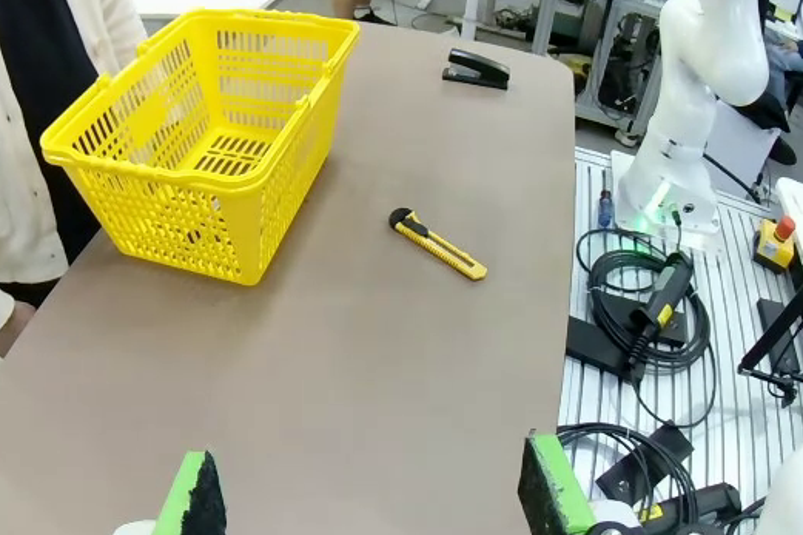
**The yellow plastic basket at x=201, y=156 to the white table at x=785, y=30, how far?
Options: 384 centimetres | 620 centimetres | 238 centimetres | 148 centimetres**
238 centimetres

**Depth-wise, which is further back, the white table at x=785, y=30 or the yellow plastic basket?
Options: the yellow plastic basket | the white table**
the white table

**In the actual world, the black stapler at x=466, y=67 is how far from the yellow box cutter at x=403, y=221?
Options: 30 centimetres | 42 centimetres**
42 centimetres

